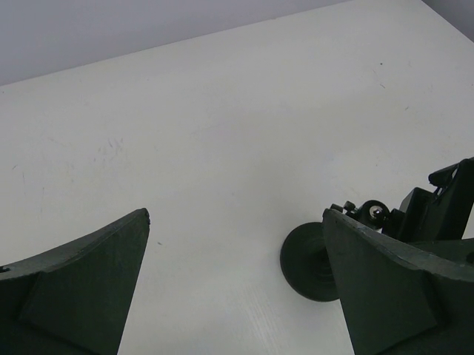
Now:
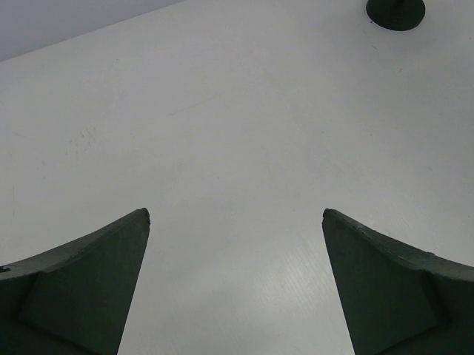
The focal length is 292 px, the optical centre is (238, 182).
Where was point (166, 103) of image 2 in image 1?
[189, 122]
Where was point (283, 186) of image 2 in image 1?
[292, 205]
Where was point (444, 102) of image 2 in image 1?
[446, 140]
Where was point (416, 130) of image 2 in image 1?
[419, 164]
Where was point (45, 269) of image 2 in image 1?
on the gripper
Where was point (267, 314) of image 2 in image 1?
[270, 325]
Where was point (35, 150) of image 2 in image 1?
[66, 155]
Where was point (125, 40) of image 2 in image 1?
[156, 63]
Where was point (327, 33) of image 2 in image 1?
[340, 71]
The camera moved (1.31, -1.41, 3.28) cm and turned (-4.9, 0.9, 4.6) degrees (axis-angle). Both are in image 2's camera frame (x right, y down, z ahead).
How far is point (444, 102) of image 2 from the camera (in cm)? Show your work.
In image 1: (446, 140)
Lens distortion: small
Corrected for the turn = (446, 140) rotated by (4.9, -0.9, -4.6) degrees = (438, 98)
Disparity in x = 438 - 444 = -6 px, too small to triangulate
Estimated depth ~ 49.2 cm
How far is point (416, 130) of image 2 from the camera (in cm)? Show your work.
In image 1: (419, 164)
Lens distortion: small
Corrected for the turn = (419, 164) rotated by (4.9, -0.9, -4.6) degrees = (412, 125)
Disparity in y = 125 - 130 = -5 px, too small to triangulate
Estimated depth ~ 46.9 cm
